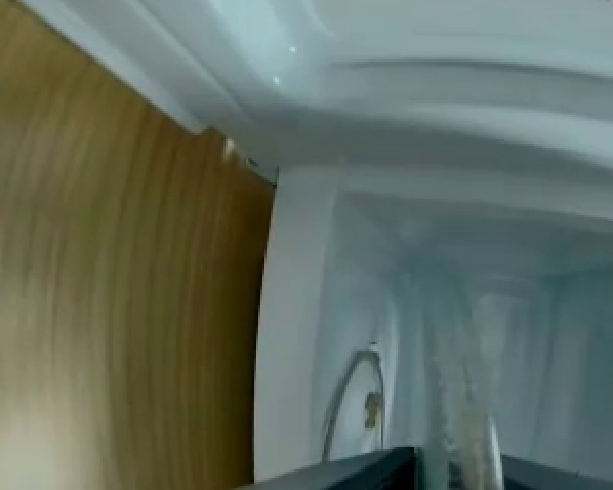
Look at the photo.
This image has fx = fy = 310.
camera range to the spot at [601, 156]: 2.5 in
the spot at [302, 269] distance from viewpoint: 5.1 in
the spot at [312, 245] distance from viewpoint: 5.1 in
